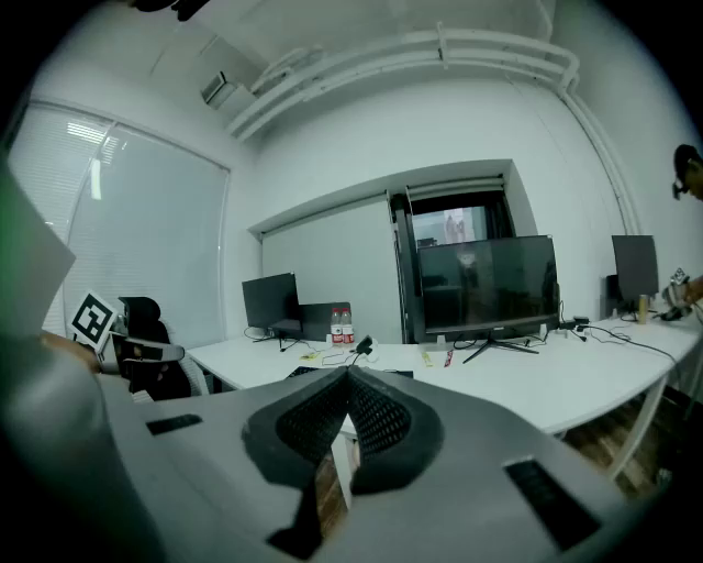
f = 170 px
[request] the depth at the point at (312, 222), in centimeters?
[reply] approx. 128.3 cm
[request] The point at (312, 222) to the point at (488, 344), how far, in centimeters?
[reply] approx. 138.9 cm
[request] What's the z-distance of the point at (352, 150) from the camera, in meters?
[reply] approx. 1.005 m
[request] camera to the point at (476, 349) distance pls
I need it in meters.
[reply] approx. 0.591 m
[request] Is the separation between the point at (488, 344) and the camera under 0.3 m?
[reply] nope
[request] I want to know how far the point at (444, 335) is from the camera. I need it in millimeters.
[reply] approx. 717 mm
